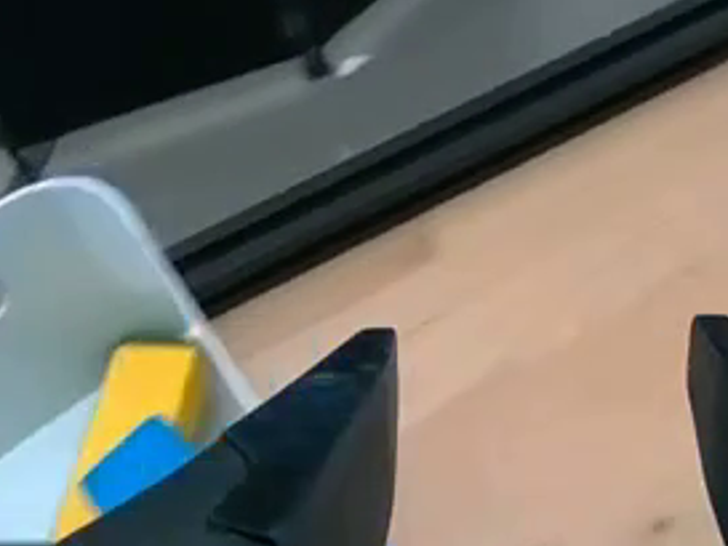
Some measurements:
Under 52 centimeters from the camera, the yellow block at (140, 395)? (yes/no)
yes
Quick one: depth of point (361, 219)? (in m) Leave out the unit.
0.287
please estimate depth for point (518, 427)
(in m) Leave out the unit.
0.248
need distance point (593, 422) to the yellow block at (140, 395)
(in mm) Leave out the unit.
126
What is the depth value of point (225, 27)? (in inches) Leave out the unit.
54.5
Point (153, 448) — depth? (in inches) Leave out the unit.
8.5
